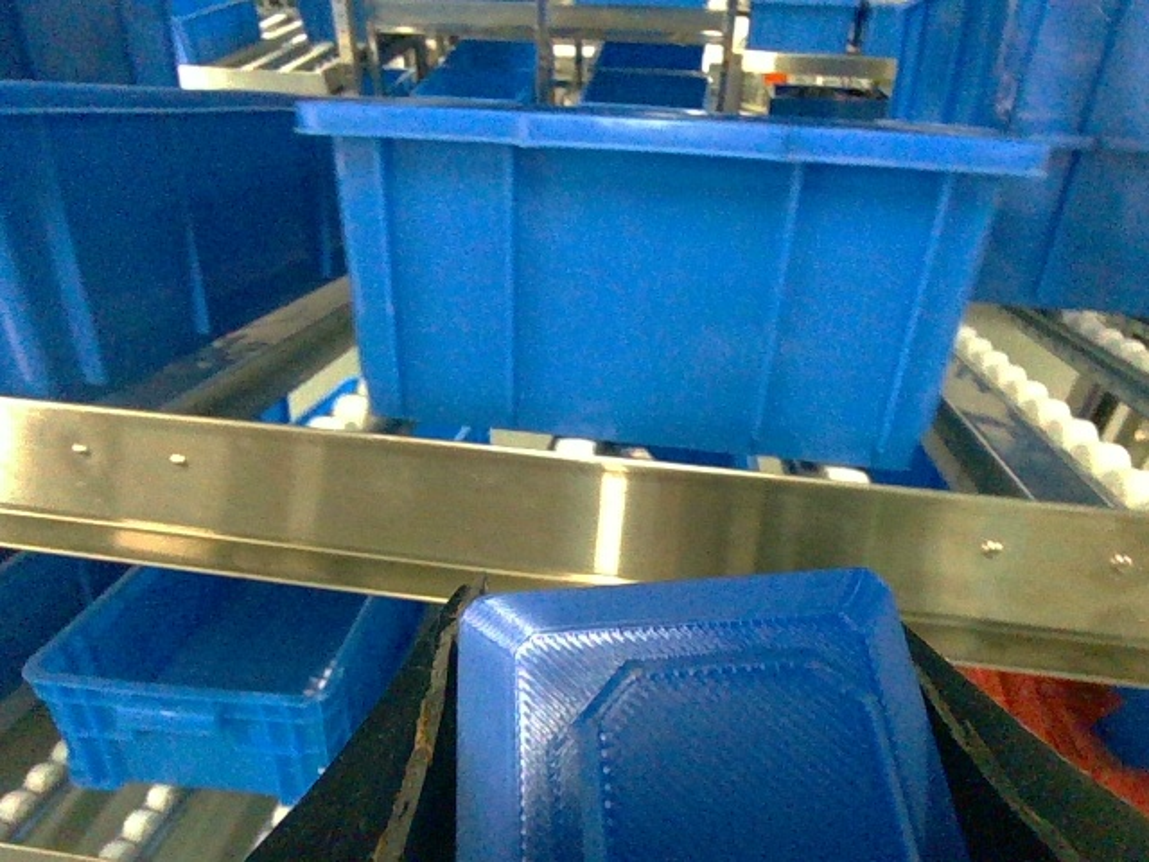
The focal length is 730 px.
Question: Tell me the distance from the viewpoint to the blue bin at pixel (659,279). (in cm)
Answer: Roughly 35.8 cm.

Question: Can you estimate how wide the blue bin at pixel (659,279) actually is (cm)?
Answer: Roughly 16.4 cm.

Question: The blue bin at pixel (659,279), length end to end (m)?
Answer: Roughly 0.305 m.

